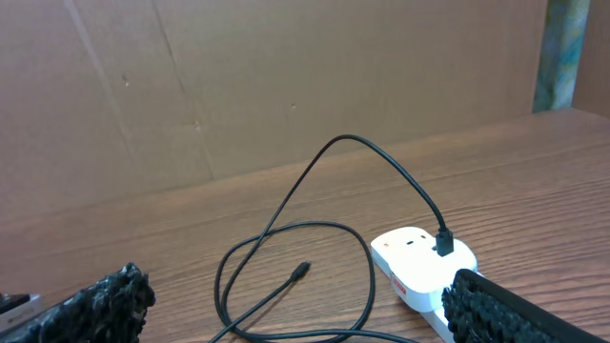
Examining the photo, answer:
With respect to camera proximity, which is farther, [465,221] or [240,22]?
[240,22]

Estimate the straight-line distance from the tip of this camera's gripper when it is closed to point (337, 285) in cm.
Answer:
25.1

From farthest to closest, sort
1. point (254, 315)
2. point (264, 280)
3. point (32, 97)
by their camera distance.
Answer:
point (32, 97) → point (264, 280) → point (254, 315)

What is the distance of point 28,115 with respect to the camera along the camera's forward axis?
58.3 centimetres

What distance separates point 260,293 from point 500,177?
1.209 ft

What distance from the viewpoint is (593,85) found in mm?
557

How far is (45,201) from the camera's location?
654mm

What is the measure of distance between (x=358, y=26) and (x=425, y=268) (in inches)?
17.42

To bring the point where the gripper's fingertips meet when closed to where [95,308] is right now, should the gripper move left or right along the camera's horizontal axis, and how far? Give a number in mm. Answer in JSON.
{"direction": "left", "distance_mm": 47}

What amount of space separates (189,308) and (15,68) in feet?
1.82

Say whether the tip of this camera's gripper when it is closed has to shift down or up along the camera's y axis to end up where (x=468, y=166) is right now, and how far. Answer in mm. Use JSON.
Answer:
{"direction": "up", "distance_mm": 41}

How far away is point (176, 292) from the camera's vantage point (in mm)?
366

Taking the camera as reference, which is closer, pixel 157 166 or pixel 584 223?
pixel 584 223

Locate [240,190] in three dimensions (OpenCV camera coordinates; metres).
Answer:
(-0.115, 0.037, 0.578)

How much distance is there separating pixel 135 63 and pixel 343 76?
0.38 meters

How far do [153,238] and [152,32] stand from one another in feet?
1.16

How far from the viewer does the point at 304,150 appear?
63.1cm

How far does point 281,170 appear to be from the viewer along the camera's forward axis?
2.035ft

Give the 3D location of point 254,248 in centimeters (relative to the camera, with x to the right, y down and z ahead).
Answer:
(-6.2, 10.3, 40.8)

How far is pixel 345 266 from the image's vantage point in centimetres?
35.0

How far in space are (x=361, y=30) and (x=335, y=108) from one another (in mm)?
145

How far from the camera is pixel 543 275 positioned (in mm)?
285

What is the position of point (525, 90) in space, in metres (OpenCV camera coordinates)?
(0.437, -0.156, 0.600)

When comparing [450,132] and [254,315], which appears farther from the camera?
[450,132]

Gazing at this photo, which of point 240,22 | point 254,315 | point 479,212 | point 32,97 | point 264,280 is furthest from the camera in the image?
point 32,97

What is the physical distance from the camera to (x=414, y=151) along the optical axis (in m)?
0.57

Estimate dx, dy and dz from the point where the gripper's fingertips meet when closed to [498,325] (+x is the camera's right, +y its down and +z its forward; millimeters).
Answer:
(47, 2, -21)
